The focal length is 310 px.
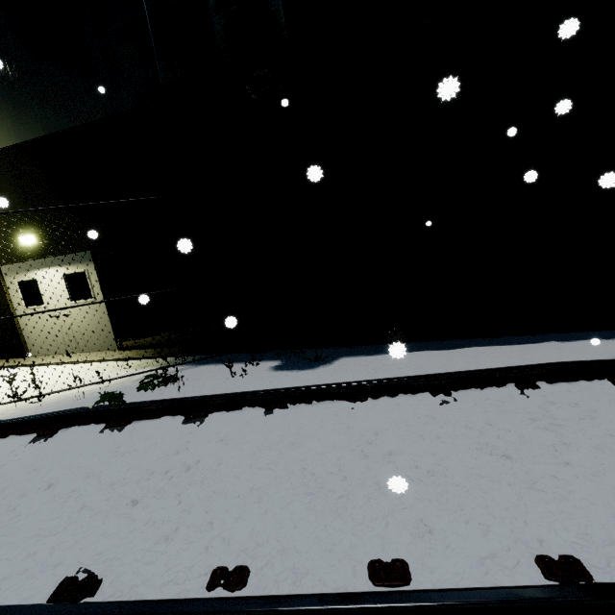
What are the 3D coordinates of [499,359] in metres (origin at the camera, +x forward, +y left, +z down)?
(3.82, -2.38, 0.65)

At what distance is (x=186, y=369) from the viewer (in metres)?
5.78

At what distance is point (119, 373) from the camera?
616 centimetres

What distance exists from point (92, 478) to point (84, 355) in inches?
249

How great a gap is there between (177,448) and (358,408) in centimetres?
180

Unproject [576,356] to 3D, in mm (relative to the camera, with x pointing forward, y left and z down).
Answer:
(3672, -3207, 579)

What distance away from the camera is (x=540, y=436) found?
2439mm

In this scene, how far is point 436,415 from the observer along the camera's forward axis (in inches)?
112

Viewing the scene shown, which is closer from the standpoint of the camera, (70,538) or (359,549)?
(359,549)

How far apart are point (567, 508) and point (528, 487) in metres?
0.21

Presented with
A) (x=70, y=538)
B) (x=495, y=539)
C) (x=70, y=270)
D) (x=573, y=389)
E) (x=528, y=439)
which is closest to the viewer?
(x=495, y=539)

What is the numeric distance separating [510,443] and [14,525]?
147 inches

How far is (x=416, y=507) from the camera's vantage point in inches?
76.6

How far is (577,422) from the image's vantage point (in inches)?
99.7

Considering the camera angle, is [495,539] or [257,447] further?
[257,447]

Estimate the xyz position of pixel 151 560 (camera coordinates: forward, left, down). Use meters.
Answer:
(1.81, 0.92, 1.49)

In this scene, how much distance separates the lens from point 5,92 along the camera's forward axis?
6.65m

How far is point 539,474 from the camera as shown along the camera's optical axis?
2074 millimetres

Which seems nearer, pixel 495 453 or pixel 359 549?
pixel 359 549

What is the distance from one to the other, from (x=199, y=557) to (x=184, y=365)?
15.1 feet

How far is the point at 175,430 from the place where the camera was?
3195 millimetres

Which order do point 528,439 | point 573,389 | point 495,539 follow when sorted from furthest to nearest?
point 573,389
point 528,439
point 495,539

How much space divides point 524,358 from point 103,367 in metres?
7.72
